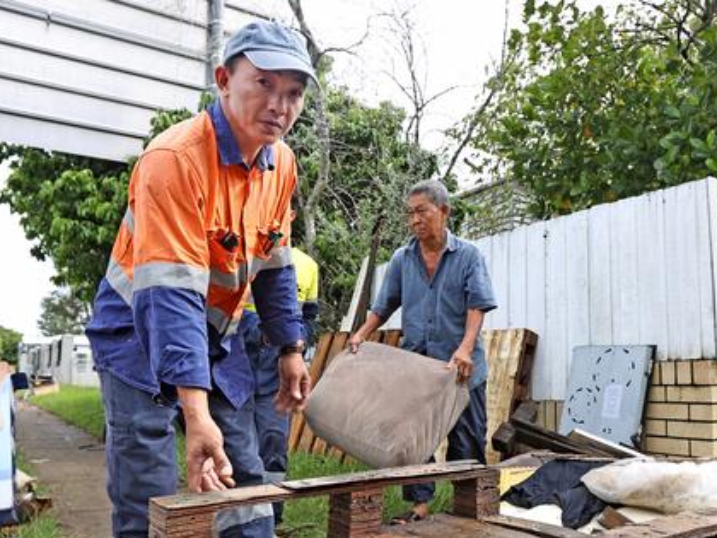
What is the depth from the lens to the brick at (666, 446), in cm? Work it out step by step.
Edge pixels: (642, 443), (689, 448)
Real size across the view ≈ 31.4 cm
Size in the image = √((689 − 642)² + (448 − 443)²) = 47 px
Focal length ≈ 650 px
Depth = focal length × real size / size in the image = 650 × 31.4 / 47 = 434.3 cm
